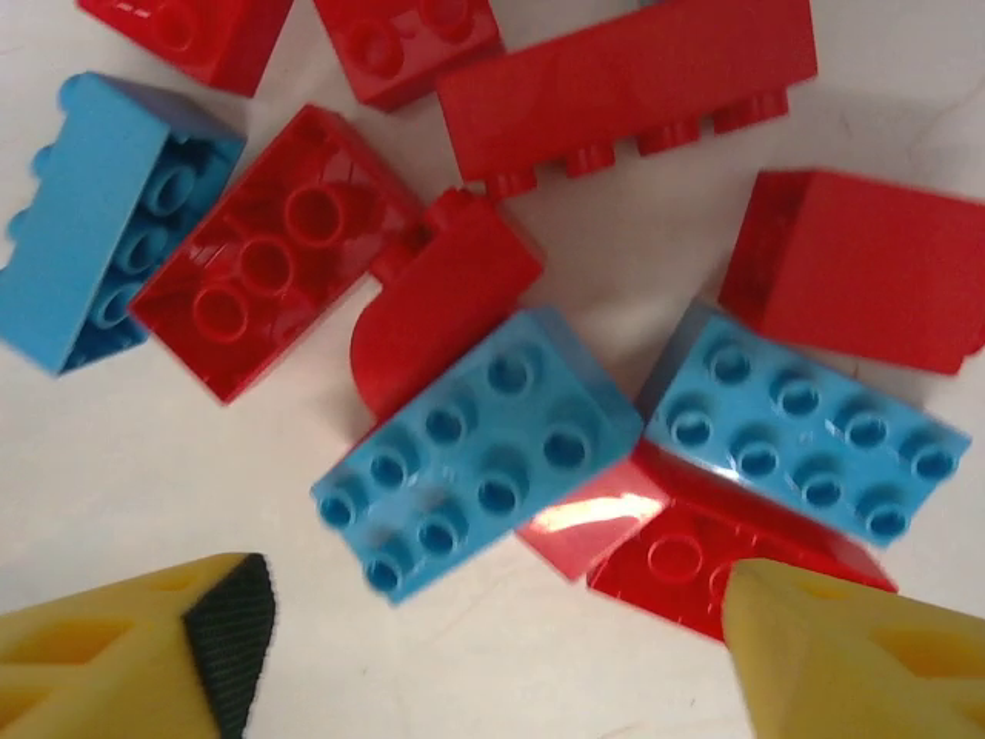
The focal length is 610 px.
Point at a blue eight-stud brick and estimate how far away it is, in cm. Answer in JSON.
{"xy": [477, 470], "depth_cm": 11.5}
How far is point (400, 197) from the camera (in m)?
0.128
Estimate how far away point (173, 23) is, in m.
0.121
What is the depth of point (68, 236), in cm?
12.5
